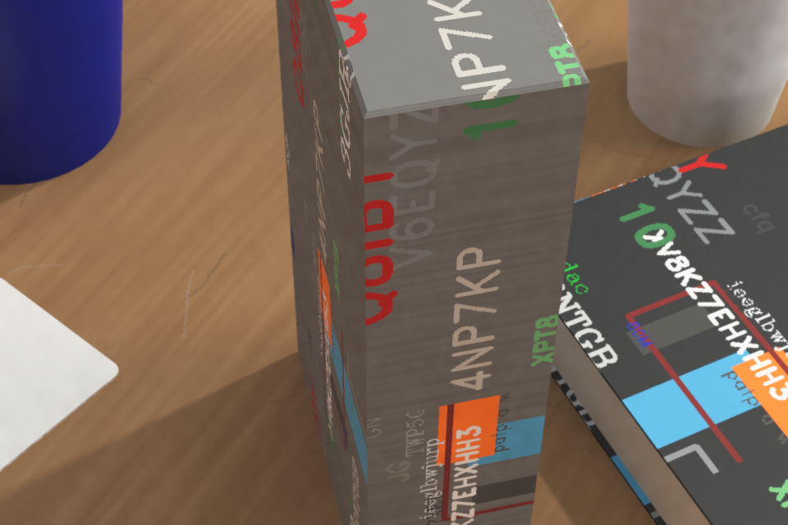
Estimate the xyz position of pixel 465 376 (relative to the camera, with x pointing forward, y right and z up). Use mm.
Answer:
(310, 14, -23)

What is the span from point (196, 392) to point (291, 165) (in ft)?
0.286

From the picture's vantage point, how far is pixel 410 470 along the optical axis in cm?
33.0

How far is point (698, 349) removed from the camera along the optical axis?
1.323ft

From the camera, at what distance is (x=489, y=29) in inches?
10.44

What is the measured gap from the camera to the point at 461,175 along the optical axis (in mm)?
266

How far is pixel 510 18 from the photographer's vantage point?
267 mm

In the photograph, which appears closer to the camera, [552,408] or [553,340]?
[553,340]

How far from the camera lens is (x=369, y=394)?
0.306m

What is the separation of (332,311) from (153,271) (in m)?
0.129

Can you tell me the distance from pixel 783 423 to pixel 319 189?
0.462 ft

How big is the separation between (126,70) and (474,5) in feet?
0.872

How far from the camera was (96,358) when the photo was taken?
0.432 m

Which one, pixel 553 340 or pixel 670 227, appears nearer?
pixel 553 340

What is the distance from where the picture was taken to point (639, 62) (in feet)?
1.581

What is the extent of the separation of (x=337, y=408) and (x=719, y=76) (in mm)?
176

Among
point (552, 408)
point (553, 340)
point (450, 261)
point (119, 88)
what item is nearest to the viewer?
point (450, 261)

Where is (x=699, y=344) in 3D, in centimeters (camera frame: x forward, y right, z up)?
(40.4, 8.0, -2.1)

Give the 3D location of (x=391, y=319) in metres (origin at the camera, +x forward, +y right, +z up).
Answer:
(0.291, -0.001, -0.011)

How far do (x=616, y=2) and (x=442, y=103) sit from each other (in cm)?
30.1

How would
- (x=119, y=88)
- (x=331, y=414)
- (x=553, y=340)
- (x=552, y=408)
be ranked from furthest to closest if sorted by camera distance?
(x=119, y=88)
(x=552, y=408)
(x=331, y=414)
(x=553, y=340)

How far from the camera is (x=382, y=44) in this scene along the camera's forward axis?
26.2 centimetres
